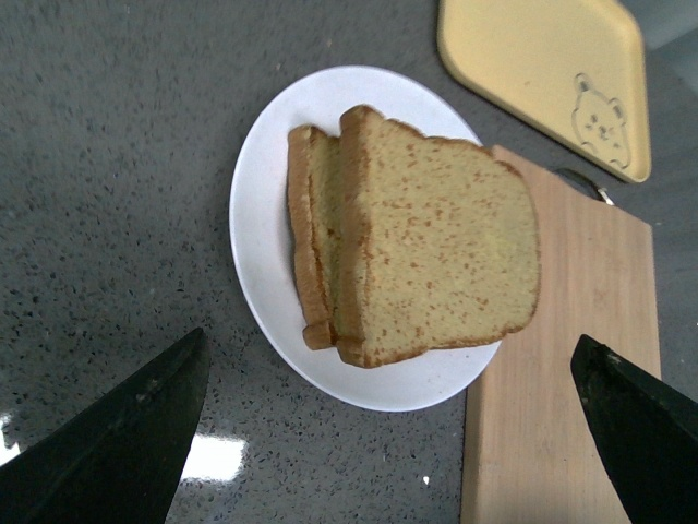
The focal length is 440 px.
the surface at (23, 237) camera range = 181 millimeters.
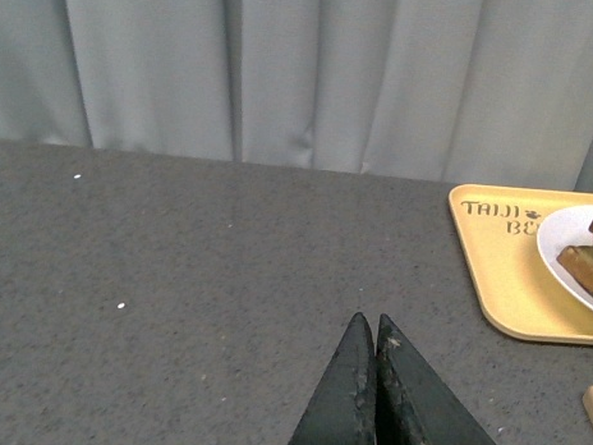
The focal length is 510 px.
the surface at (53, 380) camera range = 356 millimeters.
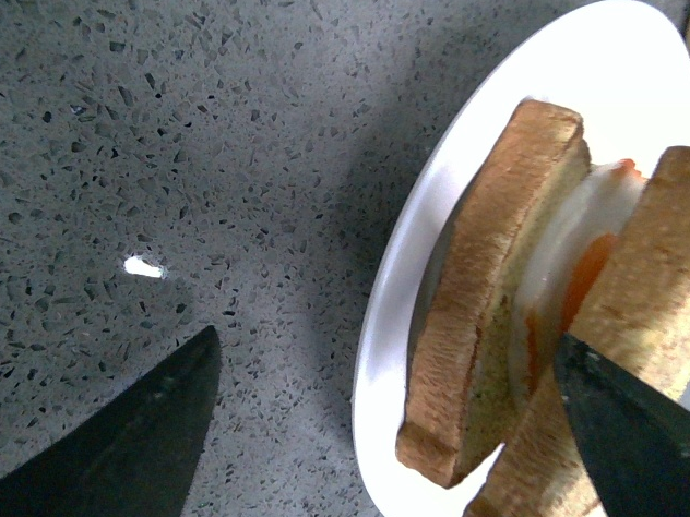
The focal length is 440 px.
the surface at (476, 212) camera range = 120 millimeters.
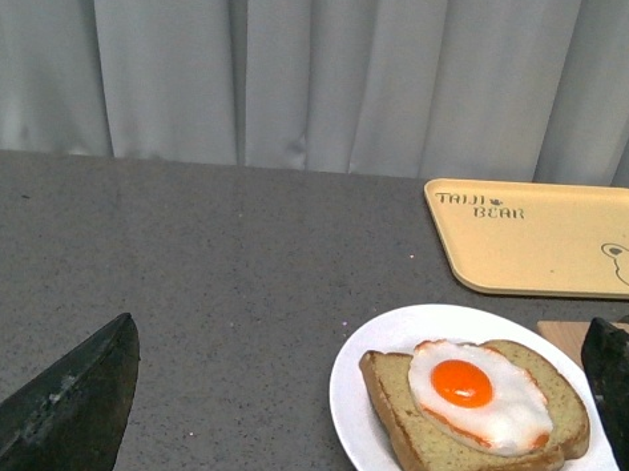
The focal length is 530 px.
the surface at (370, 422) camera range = 372 millimeters.
